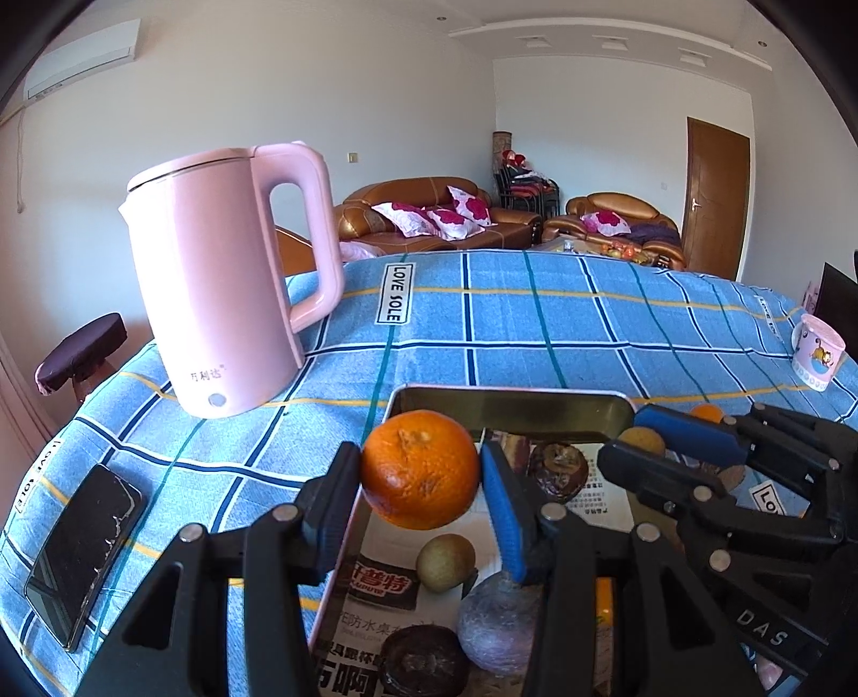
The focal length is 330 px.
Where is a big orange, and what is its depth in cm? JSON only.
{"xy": [418, 463], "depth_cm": 10.5}
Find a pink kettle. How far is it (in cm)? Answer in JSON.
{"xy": [224, 323], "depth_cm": 22.2}
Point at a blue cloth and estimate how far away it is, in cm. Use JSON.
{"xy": [674, 340], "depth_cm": 29.4}
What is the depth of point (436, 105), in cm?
265.8
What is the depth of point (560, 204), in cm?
354.5
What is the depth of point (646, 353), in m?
0.282
